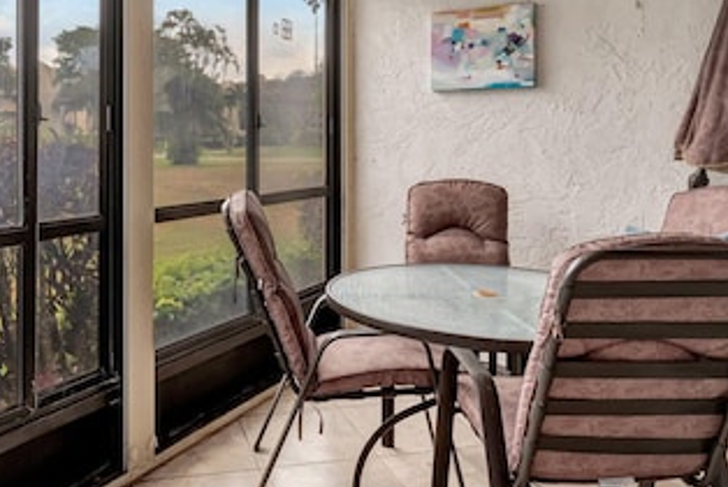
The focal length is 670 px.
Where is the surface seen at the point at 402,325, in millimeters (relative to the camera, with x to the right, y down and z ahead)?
(91, 215, 1909)

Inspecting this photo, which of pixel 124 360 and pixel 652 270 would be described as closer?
pixel 652 270

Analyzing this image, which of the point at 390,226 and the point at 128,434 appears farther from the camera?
the point at 390,226

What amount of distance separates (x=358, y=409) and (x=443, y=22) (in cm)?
206

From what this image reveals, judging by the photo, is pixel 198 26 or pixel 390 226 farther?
pixel 390 226

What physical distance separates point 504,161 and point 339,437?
5.47 ft

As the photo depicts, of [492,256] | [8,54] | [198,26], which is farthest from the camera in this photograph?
[492,256]

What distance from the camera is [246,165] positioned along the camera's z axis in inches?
127

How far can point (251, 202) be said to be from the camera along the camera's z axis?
2117 millimetres

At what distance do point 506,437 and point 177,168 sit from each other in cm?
171

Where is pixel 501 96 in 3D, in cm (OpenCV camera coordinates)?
(71, -79, 362)

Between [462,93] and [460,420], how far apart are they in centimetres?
167

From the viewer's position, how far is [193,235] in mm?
2906

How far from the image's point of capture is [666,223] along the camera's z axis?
10.4 feet

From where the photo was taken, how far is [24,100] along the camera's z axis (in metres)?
1.93

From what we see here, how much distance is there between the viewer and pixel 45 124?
2.03 m

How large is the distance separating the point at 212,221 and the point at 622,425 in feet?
6.53

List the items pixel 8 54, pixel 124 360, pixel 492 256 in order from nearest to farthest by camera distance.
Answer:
pixel 8 54 → pixel 124 360 → pixel 492 256

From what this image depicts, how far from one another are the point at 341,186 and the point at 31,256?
86.2 inches

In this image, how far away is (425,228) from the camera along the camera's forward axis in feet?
11.0

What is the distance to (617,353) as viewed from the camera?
1476 millimetres

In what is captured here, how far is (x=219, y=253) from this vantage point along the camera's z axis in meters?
3.10

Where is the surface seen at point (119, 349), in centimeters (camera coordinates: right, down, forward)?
(-89, 37, 237)
